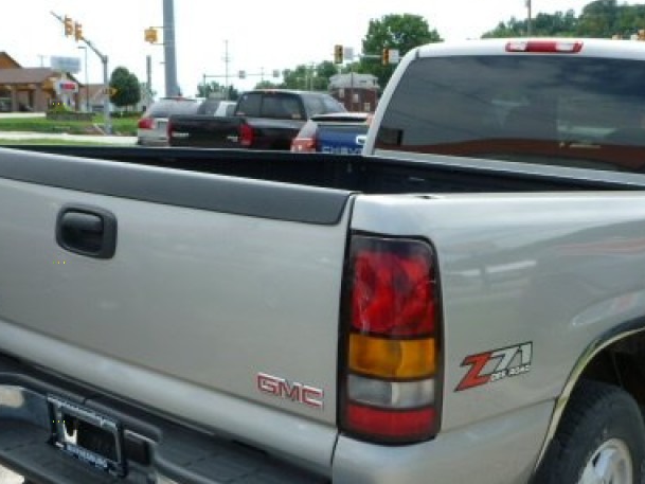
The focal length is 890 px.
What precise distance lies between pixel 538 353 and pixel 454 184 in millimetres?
1848

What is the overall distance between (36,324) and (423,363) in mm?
1374

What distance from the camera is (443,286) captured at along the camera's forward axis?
201 centimetres

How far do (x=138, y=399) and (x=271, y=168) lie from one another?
82.9 inches

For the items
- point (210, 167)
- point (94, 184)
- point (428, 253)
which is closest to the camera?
point (428, 253)

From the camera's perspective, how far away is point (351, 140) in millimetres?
12403

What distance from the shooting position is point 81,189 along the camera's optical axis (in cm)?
260

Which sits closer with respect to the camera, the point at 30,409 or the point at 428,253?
the point at 428,253

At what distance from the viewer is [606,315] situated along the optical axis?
8.32ft

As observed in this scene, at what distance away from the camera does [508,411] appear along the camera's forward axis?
7.34 ft

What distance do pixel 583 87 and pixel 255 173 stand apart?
160cm

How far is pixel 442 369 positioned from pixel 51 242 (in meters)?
1.30

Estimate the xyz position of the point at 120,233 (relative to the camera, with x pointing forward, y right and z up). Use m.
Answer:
(2.47, -0.55, 0.02)

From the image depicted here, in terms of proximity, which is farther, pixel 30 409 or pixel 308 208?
pixel 30 409

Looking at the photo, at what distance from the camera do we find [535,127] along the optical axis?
13.1ft

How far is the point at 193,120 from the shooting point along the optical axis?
18.2 m

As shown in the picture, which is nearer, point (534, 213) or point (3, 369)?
point (534, 213)

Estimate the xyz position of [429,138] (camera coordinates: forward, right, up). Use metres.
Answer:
(4.33, 0.52, 0.50)

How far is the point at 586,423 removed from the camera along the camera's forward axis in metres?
2.53

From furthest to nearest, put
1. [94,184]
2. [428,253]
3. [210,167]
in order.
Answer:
[210,167], [94,184], [428,253]

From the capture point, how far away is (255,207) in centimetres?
217

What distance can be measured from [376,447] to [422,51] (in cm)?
283

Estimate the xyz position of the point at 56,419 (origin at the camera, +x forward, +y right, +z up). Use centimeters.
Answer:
(268, -79, -53)
